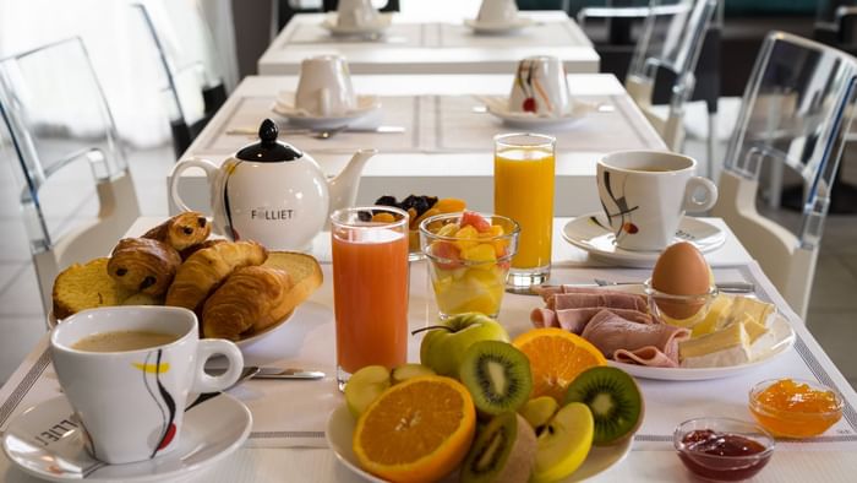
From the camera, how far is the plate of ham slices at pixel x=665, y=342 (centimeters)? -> 125.5 centimeters
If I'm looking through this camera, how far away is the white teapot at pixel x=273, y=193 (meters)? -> 1.495 meters
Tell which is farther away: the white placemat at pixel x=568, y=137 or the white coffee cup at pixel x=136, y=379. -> the white placemat
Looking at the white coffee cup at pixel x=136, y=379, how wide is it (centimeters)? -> 12.1 centimeters
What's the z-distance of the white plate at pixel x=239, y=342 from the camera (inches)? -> 50.0 inches
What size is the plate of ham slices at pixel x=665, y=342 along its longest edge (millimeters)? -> 205 millimeters
